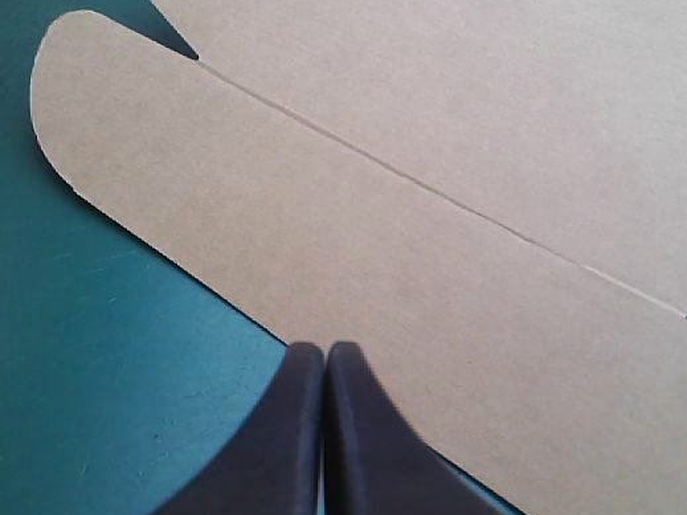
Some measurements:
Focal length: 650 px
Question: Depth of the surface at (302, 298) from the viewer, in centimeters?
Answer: About 30.6 cm.

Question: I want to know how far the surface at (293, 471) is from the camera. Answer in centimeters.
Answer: Around 7.9 cm.

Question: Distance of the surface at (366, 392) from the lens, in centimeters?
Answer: About 10.0 cm.

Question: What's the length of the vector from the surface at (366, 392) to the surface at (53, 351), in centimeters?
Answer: I get 22.9 cm.

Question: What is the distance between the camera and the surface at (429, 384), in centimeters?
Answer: Close to 28.4 cm.

